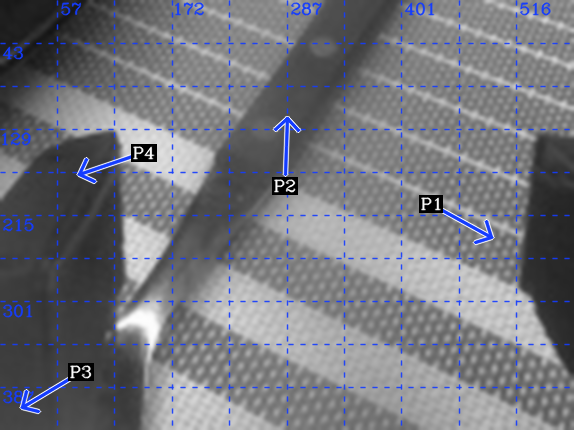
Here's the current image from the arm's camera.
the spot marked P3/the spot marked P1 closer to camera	The spot marked P3
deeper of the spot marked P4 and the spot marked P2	The spot marked P2
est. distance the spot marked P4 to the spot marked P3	2.7 cm
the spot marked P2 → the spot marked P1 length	4.8 cm
